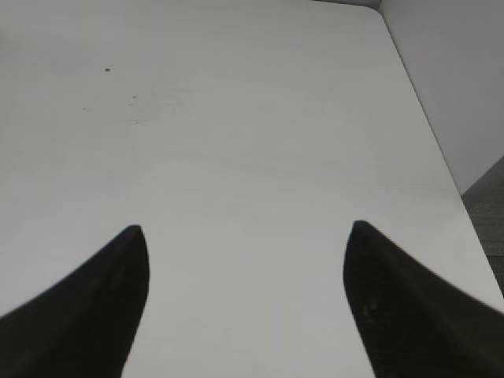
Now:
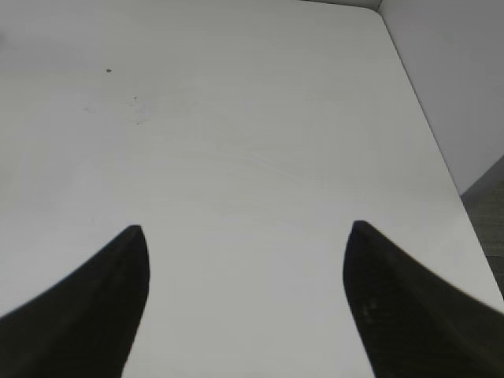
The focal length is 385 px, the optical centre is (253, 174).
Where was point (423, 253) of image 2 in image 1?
[423, 254]
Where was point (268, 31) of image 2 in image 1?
[267, 30]
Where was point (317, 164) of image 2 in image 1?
[317, 163]
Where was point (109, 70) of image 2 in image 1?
[107, 69]
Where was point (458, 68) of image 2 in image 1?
[459, 67]
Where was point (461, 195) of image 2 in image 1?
[461, 195]
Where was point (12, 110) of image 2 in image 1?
[11, 110]
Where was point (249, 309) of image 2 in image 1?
[248, 310]
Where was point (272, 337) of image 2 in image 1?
[271, 338]
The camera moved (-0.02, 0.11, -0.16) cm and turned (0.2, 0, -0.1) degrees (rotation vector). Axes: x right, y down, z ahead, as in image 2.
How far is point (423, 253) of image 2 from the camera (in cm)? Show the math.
In image 1: (423, 254)
Lens distortion: small
With the camera's turn undone = (423, 254) rotated by (-0.2, 0, 0.1) degrees = (423, 256)
Parallax in y = 256 - 253 = 3 px, too small to triangulate
Depth by eye: about 37.6 cm
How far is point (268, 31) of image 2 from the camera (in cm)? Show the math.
In image 1: (267, 30)
Lens distortion: small
With the camera's turn undone = (267, 30) rotated by (-0.2, 0, 0.1) degrees = (267, 32)
Parallax in x = 267 - 268 = -1 px, too small to triangulate
Depth by eye: about 55.8 cm
